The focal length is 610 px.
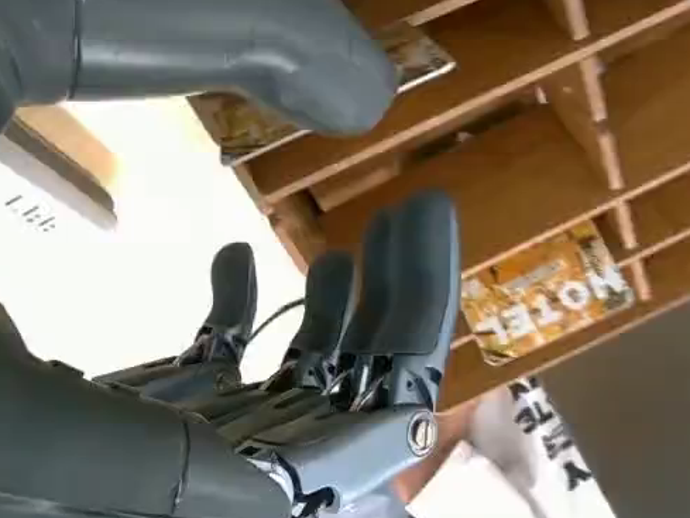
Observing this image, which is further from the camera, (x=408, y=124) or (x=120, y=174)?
(x=120, y=174)

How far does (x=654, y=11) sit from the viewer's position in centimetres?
16.6

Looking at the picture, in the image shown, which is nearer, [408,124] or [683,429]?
[408,124]

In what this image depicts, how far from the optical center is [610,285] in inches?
7.92

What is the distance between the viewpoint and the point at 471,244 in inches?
7.96

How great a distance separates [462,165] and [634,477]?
189 millimetres

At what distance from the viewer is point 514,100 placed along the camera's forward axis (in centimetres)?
22.2

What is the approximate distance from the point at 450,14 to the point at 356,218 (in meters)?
0.077

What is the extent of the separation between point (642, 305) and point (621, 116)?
0.234ft

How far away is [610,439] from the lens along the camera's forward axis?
1.007ft

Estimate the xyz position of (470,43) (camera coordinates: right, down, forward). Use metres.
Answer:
(0.038, -0.065, 0.185)

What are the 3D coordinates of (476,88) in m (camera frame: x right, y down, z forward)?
(0.037, -0.048, 0.173)

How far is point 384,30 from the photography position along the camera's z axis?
159 mm

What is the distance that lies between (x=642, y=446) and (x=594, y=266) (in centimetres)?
15.0

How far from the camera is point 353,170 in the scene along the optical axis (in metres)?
0.232

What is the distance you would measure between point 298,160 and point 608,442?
0.235 meters

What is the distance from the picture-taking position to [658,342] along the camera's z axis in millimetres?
330

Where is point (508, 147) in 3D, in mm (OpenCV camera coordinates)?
(59, -40, 218)

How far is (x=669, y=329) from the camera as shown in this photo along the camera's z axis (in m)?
0.332

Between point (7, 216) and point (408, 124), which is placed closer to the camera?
point (408, 124)

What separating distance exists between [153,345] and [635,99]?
0.328 metres
